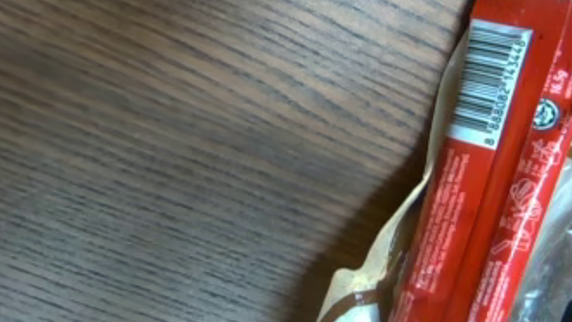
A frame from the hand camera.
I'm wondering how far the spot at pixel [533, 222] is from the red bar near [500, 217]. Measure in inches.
about 0.3 in

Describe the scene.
A dark brown wood-grain surface fills most of the view. On the right is a long red packet with a barcode and white print, lying beside a crinkled beige wrapper. Some clear plastic is visible at the right edge.

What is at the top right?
It is a long red packet with a barcode and white printing.

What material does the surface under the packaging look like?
Wood

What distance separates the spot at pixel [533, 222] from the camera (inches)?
about 5.8 in

